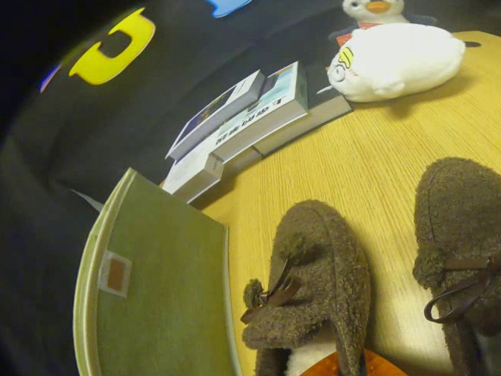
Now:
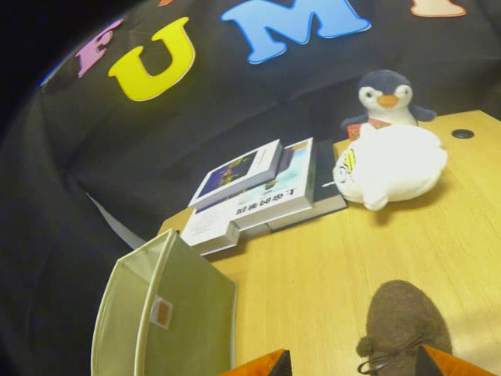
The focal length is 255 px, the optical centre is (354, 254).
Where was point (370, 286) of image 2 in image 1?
[404, 185]
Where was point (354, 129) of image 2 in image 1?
[344, 37]
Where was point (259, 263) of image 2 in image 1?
[250, 194]
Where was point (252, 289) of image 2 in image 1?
[245, 226]
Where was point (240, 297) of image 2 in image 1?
[231, 241]
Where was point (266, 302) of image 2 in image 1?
[264, 239]
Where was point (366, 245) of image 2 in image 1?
[386, 140]
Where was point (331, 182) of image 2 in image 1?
[327, 87]
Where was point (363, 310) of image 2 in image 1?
[404, 216]
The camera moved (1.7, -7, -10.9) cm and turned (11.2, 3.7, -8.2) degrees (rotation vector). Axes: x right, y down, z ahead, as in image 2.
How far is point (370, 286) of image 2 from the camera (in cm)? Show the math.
Same point in image 1: (404, 185)
Lens distortion: too large to triangulate
Depth by eye ≈ 34.6 cm
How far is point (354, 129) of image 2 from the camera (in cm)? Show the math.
Same point in image 1: (344, 37)
Lens distortion: too large to triangulate
Depth by eye ≈ 46.2 cm
